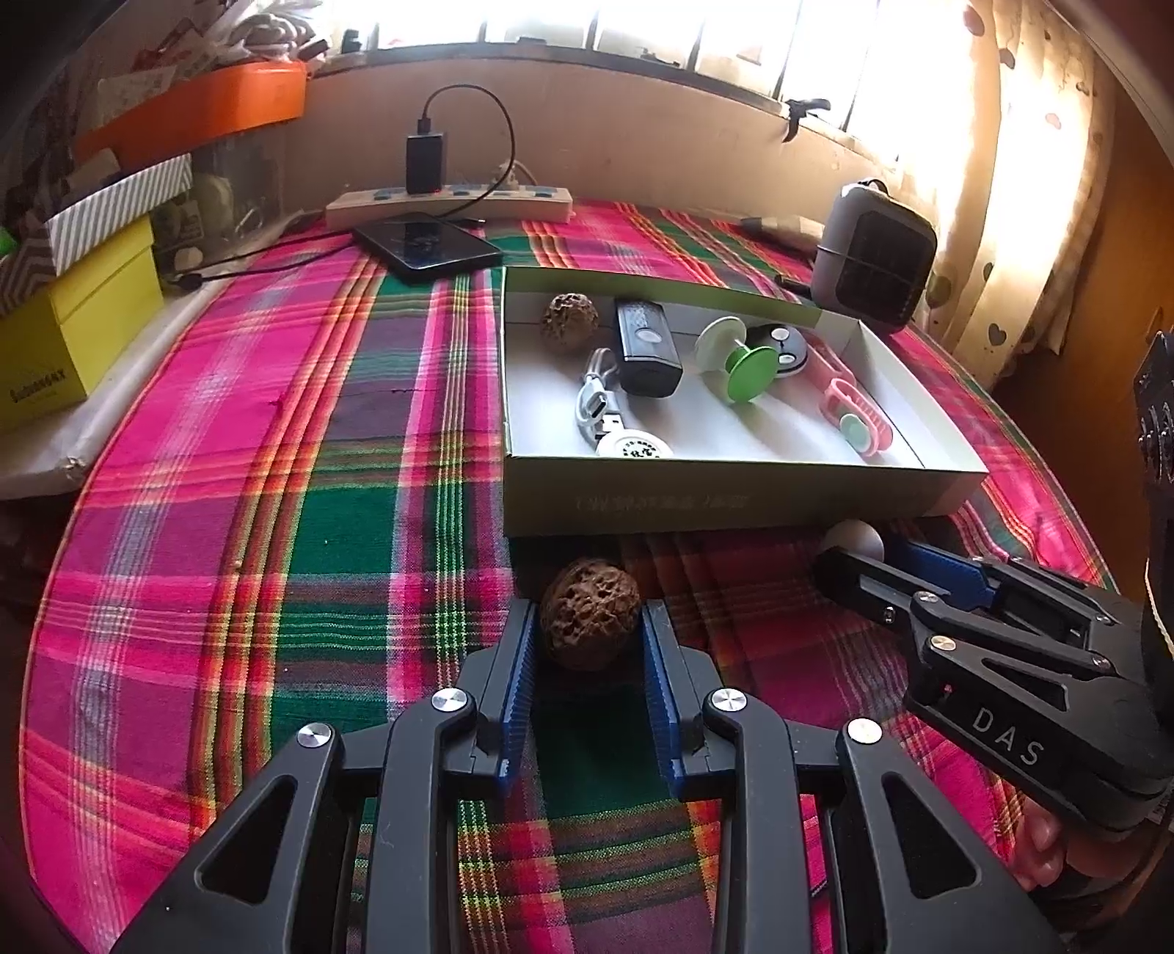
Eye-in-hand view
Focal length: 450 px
Give an estimate of the distance between the walnut at (593,601) and the box at (569,494). Approximately 0.033 meters
how wide would u say the walnut at (593,601) is Approximately 0.026 meters
What's the distance from my viewpoint to the box at (569,494)? Approximately 0.131 meters
Can you tell how far the walnut at (593,601) is from the camera? Approximately 0.113 meters
